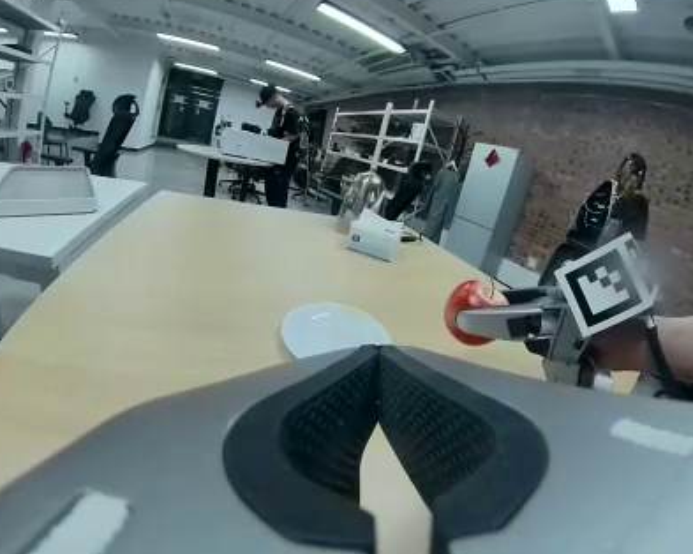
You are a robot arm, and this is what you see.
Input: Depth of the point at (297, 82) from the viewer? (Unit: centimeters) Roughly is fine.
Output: About 437 cm
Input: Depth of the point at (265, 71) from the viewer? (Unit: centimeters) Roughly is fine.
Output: About 418 cm
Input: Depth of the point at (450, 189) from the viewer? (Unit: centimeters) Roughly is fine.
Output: About 275 cm
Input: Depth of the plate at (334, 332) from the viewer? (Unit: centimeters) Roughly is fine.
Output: About 39 cm
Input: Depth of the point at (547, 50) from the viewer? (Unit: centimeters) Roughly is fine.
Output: About 177 cm
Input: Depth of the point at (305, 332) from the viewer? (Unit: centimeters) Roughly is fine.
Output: About 37 cm
